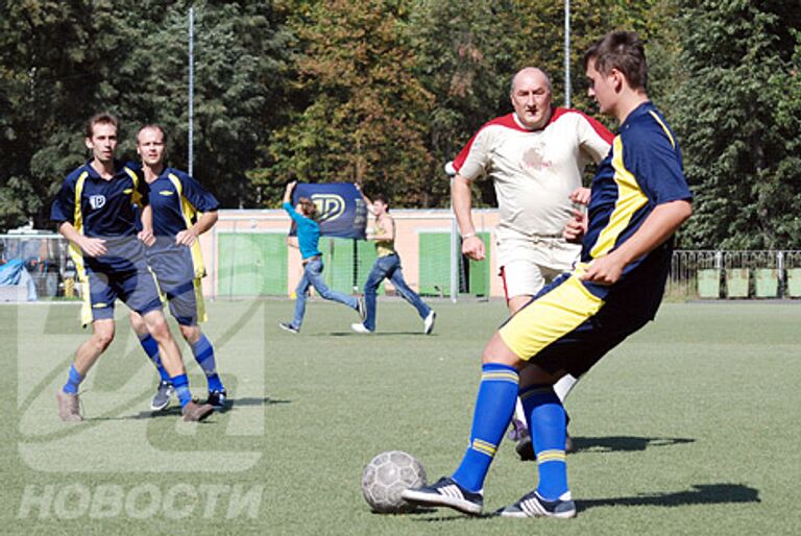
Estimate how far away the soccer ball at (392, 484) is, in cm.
679.3
